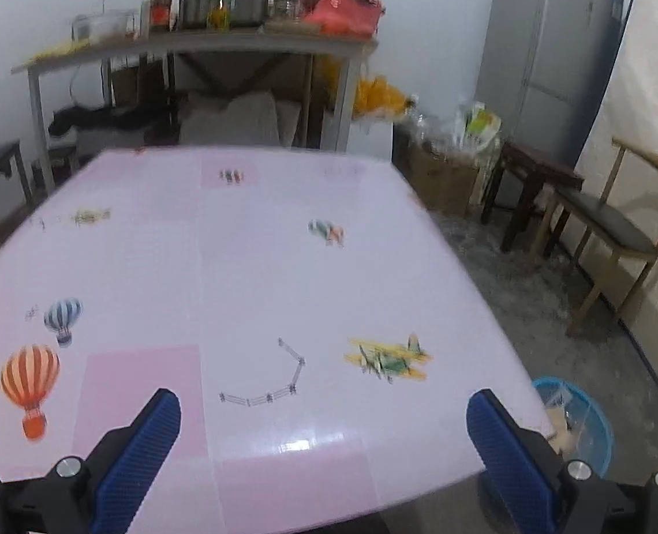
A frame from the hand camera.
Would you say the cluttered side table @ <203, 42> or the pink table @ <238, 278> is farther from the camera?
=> The cluttered side table is deeper.
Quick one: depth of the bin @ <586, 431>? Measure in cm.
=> Its depth is about 52.2 cm.
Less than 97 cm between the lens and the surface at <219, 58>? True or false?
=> False.
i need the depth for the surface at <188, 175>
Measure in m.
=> 0.534 m.
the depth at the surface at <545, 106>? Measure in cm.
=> It's roughly 149.9 cm from the lens.
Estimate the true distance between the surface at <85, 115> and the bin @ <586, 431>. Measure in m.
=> roughly 1.753 m
